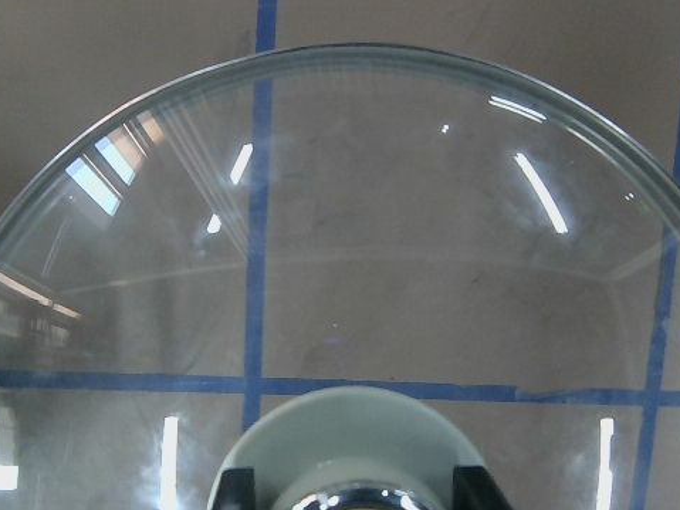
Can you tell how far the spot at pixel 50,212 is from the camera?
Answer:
197 mm
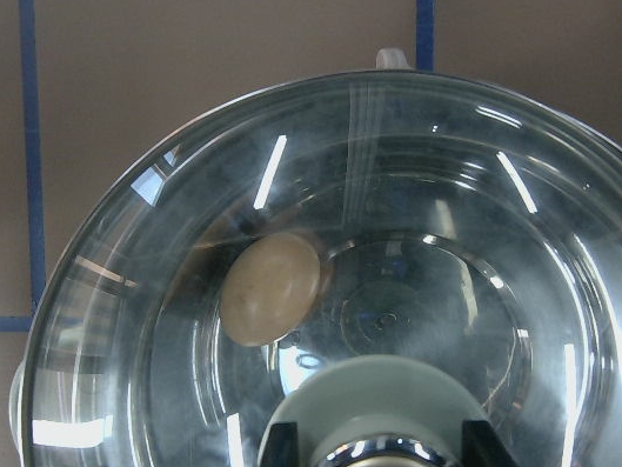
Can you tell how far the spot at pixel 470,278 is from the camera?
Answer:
268 mm
